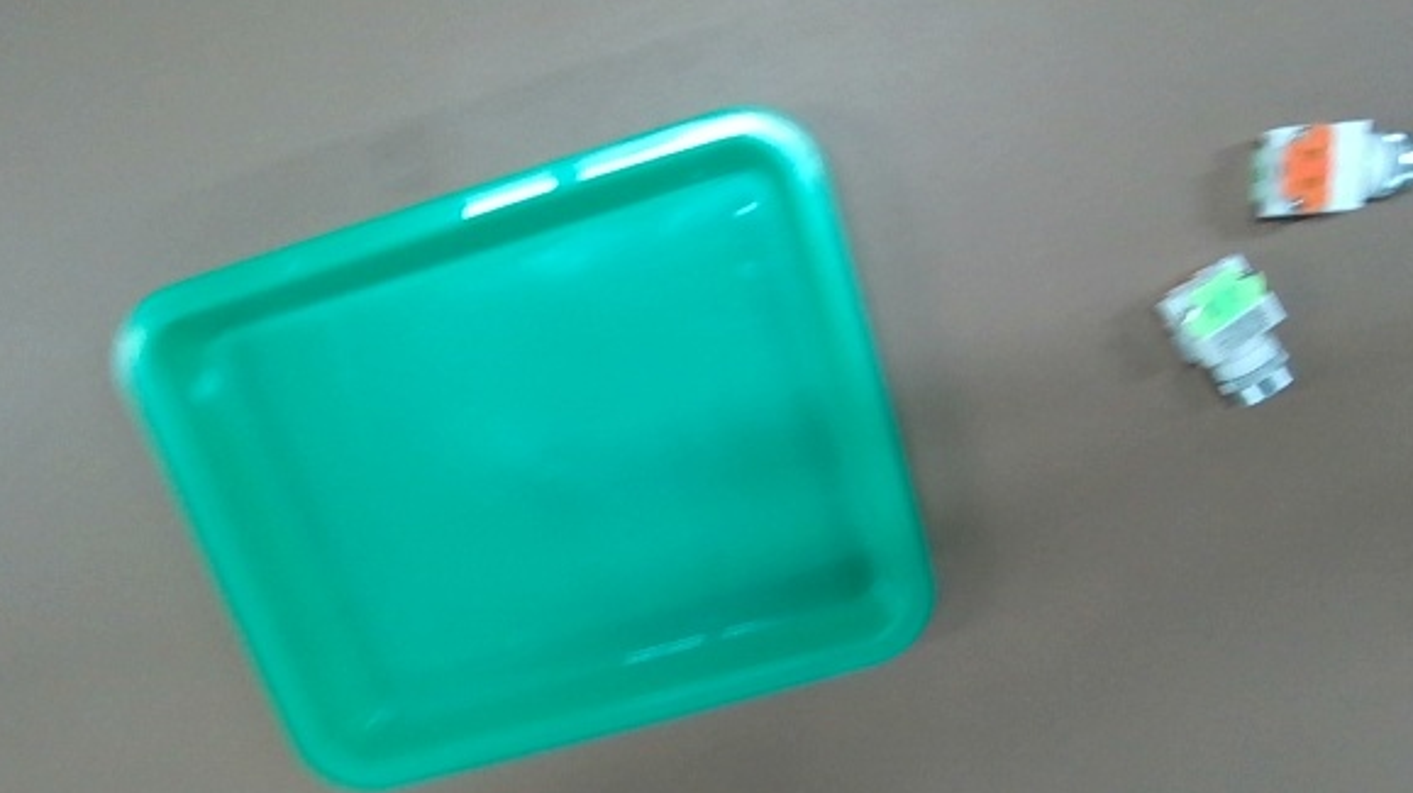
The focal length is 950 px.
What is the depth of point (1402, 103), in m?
0.421
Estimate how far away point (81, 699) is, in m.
0.518
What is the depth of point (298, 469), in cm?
47.4
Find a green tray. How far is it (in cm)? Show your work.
Position in the image: (530, 455)
Edges: (208, 555), (877, 364)
Apparent size = √((877 - 208)² + (555 - 364)²) = 696 px
Physical size ≈ 32.6 cm
Distance = focal length × physical size / apparent size = 950 × 32.6 / 696 = 44.5 cm
